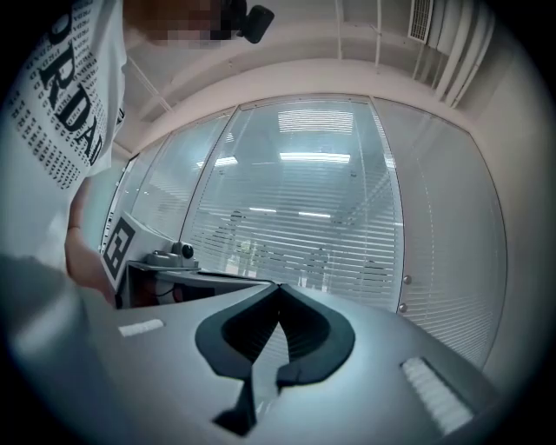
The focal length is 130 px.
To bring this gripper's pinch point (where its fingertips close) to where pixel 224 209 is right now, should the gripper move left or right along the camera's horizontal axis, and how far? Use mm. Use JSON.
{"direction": "left", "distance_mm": 263}

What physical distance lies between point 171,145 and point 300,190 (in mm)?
1415

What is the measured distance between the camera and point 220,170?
69.8cm

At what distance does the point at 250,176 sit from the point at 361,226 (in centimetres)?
55.6

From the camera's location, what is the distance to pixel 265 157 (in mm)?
651

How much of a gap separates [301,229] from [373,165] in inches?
18.12

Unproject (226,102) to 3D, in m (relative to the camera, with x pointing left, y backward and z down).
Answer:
(0.492, -0.931, -1.107)

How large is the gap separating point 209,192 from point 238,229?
0.300 m

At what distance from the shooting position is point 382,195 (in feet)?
1.541

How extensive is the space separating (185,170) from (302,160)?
0.809 meters

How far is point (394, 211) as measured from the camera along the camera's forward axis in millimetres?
440

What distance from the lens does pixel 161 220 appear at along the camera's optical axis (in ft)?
2.383

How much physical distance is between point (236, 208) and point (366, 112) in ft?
3.213

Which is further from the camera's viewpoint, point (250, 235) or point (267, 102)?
point (267, 102)

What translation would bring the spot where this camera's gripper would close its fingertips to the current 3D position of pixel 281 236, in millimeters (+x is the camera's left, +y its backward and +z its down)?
(-19, -420, 10)

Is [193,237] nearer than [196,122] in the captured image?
Yes

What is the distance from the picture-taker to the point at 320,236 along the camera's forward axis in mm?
495

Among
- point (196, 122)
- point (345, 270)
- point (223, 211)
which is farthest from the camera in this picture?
point (196, 122)

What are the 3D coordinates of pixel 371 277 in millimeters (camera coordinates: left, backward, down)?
(-345, -410, 211)

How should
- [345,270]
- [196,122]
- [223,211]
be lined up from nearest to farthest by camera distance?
[345,270], [223,211], [196,122]

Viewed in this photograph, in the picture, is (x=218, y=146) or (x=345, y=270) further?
(x=218, y=146)

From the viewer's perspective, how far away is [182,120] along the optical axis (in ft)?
3.686

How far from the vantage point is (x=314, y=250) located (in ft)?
1.596

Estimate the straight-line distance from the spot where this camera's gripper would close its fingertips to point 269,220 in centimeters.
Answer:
45.4

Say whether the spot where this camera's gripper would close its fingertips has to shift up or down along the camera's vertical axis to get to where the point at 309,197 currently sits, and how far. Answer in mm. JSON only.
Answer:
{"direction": "up", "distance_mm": 153}

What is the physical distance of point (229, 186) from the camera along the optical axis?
650 mm

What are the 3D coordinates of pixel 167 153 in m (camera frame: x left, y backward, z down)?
(1.107, -0.981, -0.673)
